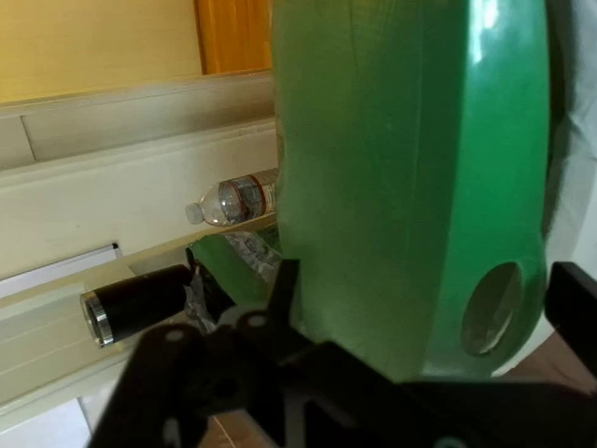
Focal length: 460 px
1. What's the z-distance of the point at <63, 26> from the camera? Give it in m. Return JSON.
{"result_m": 2.515}
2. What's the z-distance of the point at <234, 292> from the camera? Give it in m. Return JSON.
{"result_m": 0.561}
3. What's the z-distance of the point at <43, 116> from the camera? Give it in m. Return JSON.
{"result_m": 1.653}
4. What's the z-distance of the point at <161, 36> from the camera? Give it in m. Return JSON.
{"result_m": 2.812}
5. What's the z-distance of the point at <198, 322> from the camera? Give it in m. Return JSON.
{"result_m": 0.653}
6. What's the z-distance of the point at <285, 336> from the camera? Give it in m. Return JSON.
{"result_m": 0.109}
